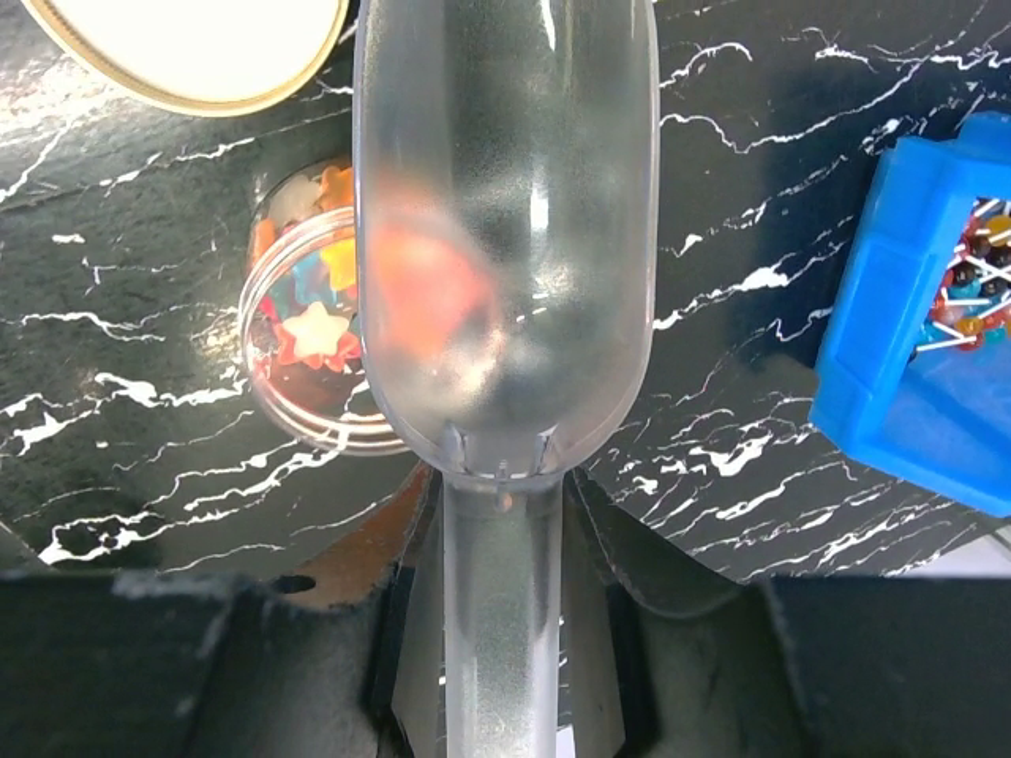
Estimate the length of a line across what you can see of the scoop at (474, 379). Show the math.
Physical size ≈ 5.5 cm
Edge pixels: (370, 379), (640, 379)
Size in the image = 640 − 370 = 270 px
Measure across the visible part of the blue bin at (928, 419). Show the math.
Physical size ≈ 15.9 cm
Edge pixels: (910, 138), (910, 480)
Size in the image = 480 − 138 = 342 px
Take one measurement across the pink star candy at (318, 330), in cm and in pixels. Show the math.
Physical size ≈ 1.9 cm
Edge pixels: (295, 339), (348, 319)
Size in the image = √((348 − 295)² + (339 − 319)²) = 57 px
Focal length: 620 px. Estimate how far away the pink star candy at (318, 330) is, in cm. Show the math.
Depth = focal length × physical size / size in the image = 620 × 1.9 / 57 = 20.7 cm
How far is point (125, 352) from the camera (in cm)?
22.8
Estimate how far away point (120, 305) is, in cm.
21.8
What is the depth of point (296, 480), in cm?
28.7
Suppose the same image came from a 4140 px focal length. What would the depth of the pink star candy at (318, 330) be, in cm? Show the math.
Depth = focal length × physical size / size in the image = 4140 × 1.9 / 57 = 138.0 cm
